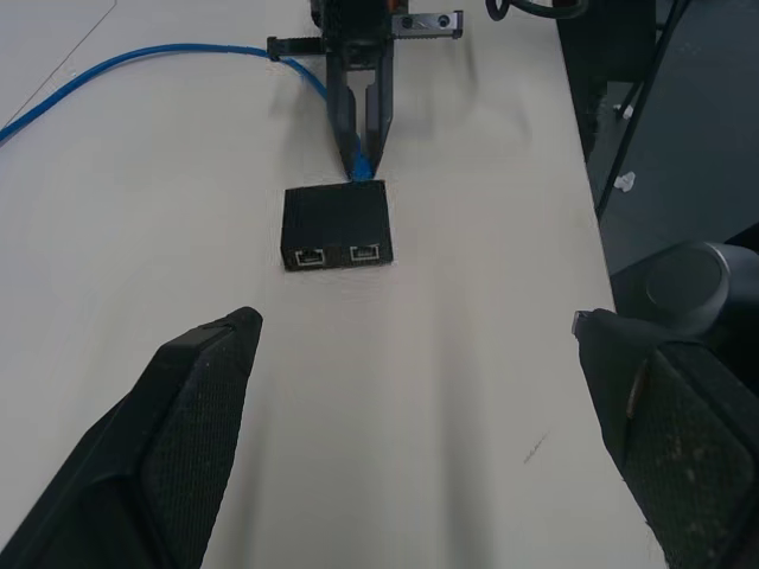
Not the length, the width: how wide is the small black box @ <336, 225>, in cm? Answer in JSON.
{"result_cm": 5.5}
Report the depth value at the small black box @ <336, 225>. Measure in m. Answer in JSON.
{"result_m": 0.243}
